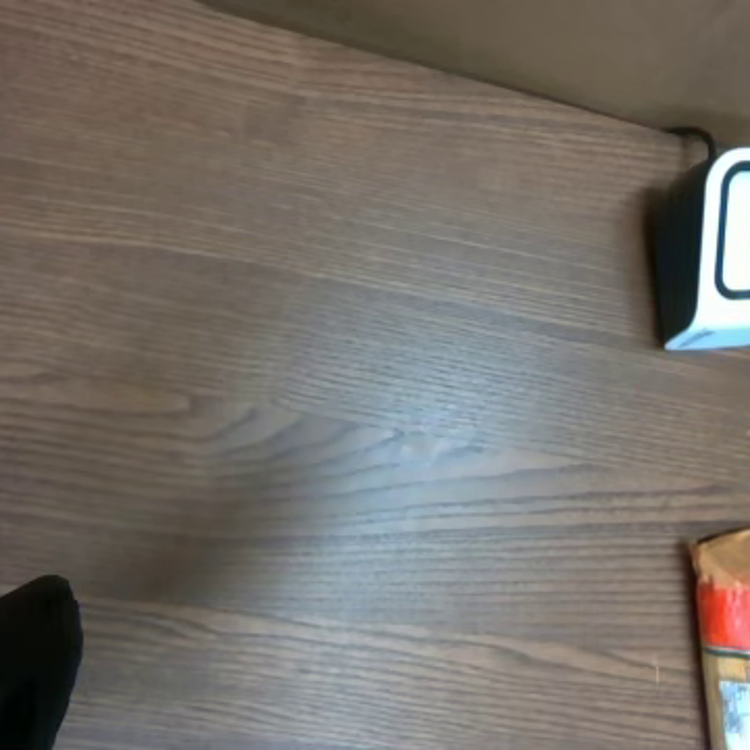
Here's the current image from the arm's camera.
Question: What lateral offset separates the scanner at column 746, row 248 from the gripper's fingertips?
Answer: Something like 7.9 inches to the right.

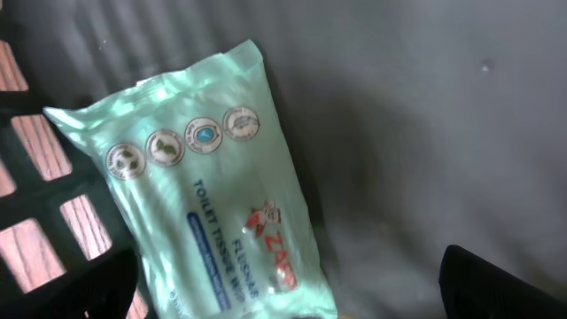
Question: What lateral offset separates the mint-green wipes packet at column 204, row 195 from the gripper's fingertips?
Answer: Something like 1.3 inches to the left.

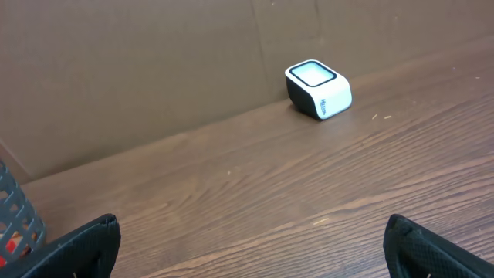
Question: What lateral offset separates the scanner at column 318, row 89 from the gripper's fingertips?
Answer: Something like 5.3 inches to the right.

